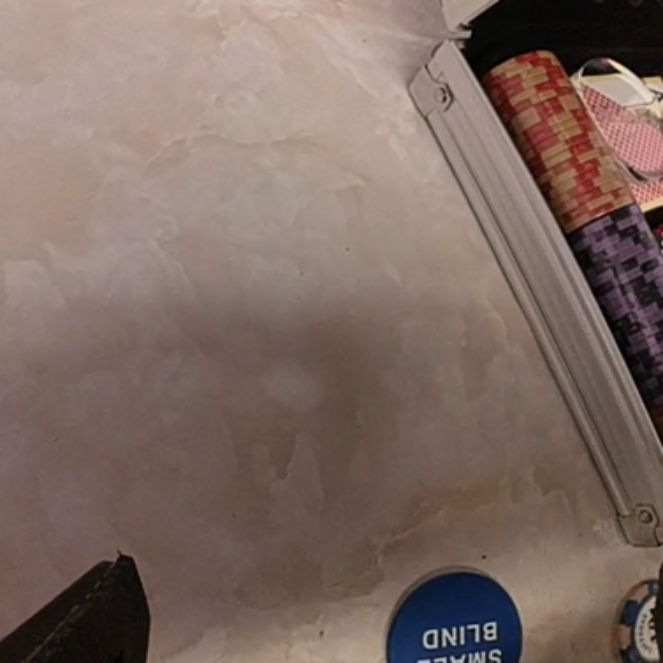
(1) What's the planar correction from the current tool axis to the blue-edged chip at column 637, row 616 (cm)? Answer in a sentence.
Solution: To line the gripper up with the blue-edged chip at column 637, row 616 in its own frame, it should move 9.5 centimetres right and 11.7 centimetres down.
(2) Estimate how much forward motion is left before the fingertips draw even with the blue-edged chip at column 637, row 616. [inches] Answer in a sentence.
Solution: The gripper's remaining advance to be level with the blue-edged chip at column 637, row 616 is 2.6 inches.
